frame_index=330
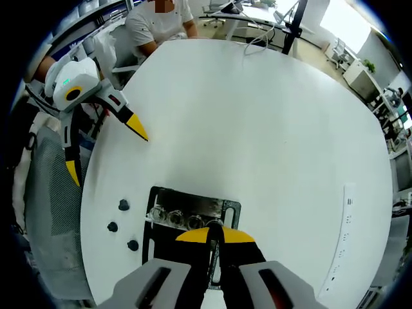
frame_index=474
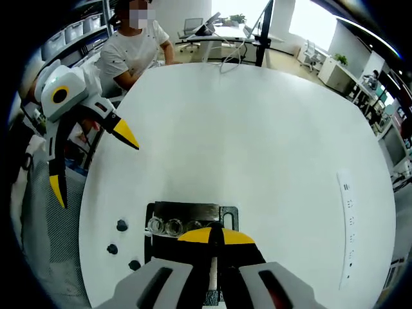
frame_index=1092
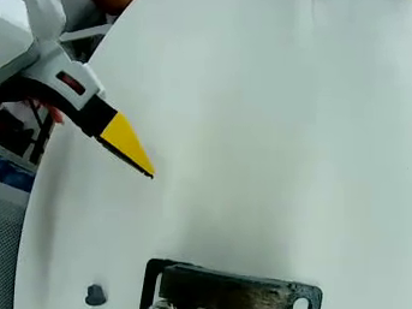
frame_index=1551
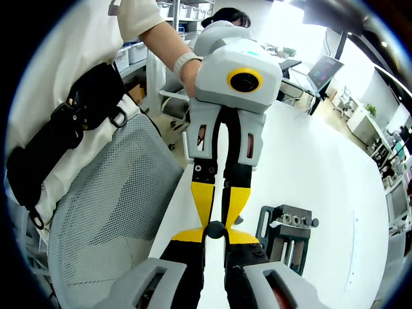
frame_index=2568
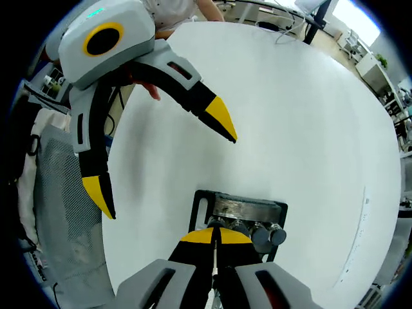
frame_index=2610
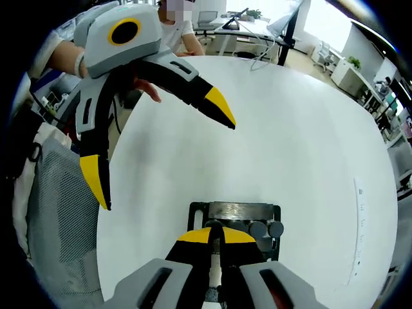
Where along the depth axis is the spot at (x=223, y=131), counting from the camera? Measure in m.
0.251
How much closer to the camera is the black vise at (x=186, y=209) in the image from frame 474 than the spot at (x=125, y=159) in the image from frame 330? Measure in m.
0.060
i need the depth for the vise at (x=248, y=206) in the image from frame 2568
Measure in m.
0.144
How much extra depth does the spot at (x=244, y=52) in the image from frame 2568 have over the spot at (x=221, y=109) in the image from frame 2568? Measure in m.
0.108
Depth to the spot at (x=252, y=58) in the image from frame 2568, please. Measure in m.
0.227
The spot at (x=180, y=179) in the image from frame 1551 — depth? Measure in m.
0.291
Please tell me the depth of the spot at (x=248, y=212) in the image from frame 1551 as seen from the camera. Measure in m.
0.261
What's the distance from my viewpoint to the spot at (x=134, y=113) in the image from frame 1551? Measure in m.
0.202
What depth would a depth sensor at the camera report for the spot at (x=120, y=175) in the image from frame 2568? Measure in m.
0.202
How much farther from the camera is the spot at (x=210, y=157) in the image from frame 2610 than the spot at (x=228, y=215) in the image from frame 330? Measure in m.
0.042
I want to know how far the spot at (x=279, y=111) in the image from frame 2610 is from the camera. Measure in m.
0.278
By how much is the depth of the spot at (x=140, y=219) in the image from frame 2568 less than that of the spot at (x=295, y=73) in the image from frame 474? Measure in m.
1.810
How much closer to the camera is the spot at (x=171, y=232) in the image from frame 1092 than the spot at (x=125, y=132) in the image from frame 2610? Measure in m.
0.056
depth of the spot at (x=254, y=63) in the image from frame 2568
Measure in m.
0.224
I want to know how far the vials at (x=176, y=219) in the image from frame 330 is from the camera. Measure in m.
0.143
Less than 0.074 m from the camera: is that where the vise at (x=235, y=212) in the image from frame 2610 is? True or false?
false
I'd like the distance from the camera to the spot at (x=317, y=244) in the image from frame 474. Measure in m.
0.158
